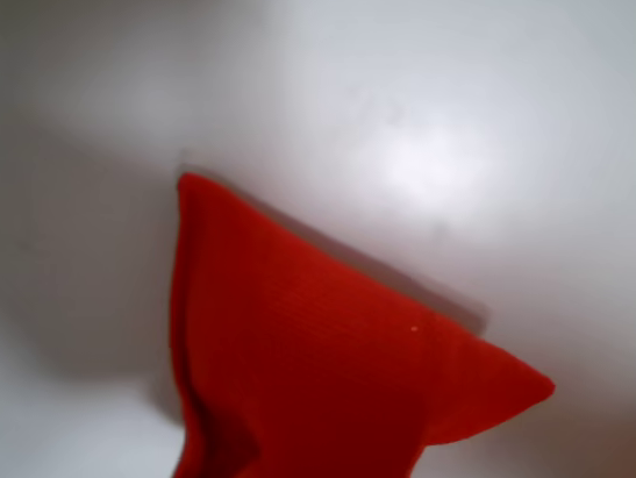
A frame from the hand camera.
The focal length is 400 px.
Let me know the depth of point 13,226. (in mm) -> About 105 millimetres.
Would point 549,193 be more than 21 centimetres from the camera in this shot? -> No.
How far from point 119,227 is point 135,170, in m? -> ~0.016 metres
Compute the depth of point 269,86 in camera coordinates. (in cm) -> 9.6 centimetres, roughly.
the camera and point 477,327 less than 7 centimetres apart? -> No.
